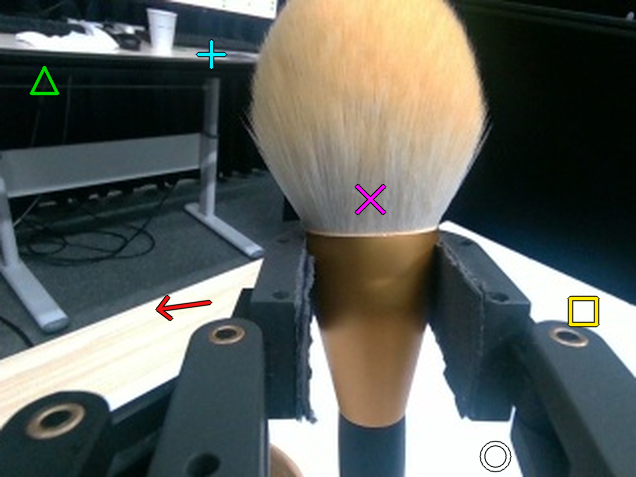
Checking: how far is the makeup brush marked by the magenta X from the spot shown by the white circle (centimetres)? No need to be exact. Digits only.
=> 30
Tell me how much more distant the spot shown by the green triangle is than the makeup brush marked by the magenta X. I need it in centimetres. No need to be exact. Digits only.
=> 139
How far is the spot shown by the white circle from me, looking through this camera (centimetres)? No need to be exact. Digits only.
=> 30
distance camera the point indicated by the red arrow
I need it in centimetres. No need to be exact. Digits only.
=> 41
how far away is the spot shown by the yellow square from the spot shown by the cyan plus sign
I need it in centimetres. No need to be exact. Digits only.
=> 114
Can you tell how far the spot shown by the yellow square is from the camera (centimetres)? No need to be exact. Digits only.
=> 48
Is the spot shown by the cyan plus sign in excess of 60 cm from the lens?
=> yes
